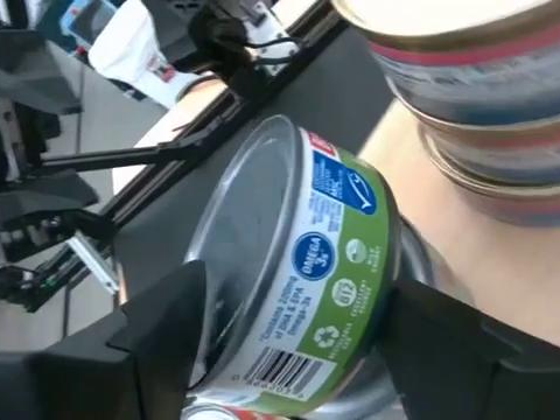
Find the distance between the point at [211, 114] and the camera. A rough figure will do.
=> ~59 centimeters
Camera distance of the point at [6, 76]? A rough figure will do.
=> ~18 centimeters
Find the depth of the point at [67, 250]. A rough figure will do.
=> ~72 centimeters
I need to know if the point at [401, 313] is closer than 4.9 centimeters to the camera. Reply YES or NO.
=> NO
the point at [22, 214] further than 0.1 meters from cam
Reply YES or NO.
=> YES
